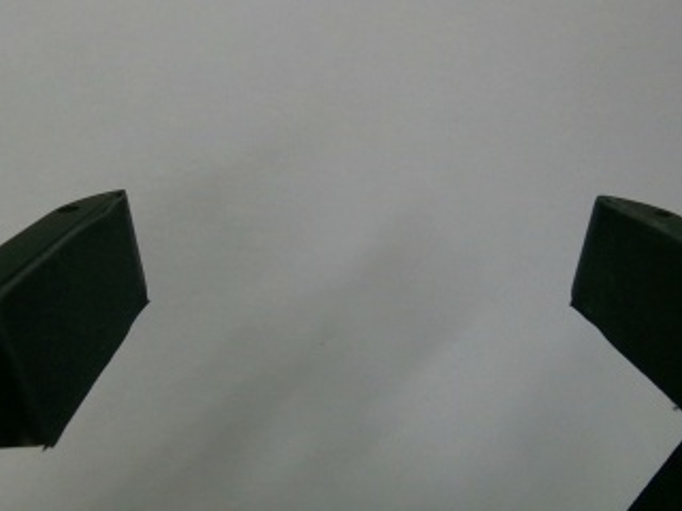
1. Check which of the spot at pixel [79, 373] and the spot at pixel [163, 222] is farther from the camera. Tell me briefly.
The spot at pixel [163, 222] is farther.
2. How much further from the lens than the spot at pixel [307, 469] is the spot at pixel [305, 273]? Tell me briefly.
by 3.0 cm
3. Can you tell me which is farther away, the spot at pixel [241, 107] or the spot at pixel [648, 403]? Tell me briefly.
The spot at pixel [241, 107], it's more distant.
